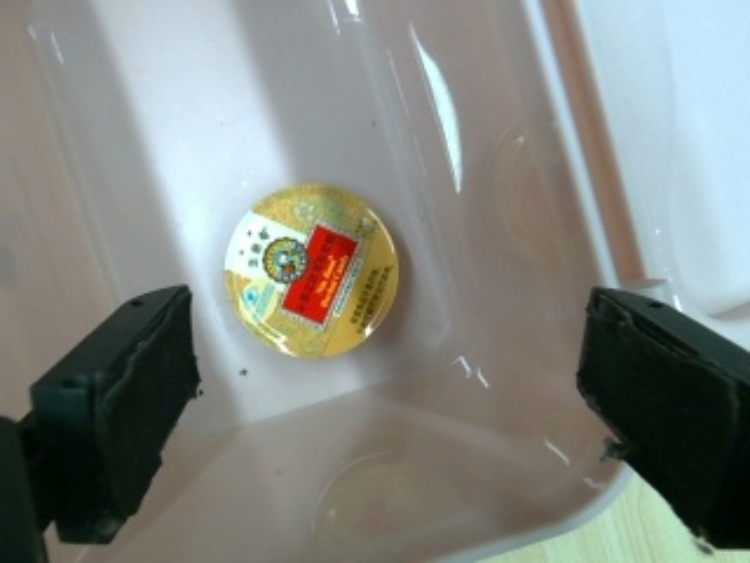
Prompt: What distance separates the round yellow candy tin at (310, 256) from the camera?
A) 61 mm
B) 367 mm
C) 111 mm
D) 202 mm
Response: D

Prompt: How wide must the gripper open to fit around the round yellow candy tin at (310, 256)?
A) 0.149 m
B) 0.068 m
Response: B

